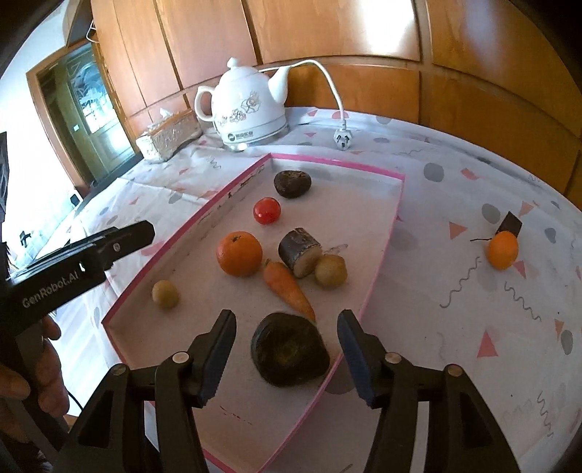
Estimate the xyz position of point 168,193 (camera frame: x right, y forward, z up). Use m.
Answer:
(-0.211, 0.351, 0.108)

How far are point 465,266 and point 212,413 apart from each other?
25.2cm

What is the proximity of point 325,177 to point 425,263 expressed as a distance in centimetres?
16.0

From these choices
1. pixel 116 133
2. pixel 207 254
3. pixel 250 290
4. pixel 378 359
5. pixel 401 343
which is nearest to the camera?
pixel 378 359

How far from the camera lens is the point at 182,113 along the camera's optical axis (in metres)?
0.495

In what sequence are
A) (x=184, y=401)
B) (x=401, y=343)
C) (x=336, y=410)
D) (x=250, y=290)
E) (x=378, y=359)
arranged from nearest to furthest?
(x=184, y=401) → (x=378, y=359) → (x=336, y=410) → (x=401, y=343) → (x=250, y=290)

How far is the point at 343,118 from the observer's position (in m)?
0.307

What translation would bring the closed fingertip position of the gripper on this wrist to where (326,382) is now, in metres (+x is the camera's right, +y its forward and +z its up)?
(0.021, -0.022, -0.034)

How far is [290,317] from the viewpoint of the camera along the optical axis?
136 millimetres

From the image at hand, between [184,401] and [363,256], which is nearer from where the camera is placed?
[184,401]

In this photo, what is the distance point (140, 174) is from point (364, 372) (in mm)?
655

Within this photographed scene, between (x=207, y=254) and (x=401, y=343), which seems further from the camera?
(x=207, y=254)

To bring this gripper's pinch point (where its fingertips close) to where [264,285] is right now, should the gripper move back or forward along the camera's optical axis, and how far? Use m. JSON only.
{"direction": "forward", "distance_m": 0.057}

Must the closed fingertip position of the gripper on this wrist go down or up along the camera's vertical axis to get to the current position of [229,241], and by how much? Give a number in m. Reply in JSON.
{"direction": "up", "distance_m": 0.047}

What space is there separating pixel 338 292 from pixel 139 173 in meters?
0.629

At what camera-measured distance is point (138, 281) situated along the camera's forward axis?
0.183 m

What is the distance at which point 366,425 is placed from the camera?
0.105 meters

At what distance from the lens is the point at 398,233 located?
0.204 m

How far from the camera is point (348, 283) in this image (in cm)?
17.4

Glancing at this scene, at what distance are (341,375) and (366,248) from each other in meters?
0.111

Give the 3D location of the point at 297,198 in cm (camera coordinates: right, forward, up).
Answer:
(1.3, 25.6, 6.5)

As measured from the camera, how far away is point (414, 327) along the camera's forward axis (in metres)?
0.143

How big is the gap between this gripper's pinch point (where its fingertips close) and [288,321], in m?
0.006

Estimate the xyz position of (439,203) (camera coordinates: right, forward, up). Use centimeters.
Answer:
(18.8, 22.3, 6.1)

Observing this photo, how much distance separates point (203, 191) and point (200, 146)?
23.7 centimetres

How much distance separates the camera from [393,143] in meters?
0.328

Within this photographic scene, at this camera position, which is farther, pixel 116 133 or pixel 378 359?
pixel 116 133
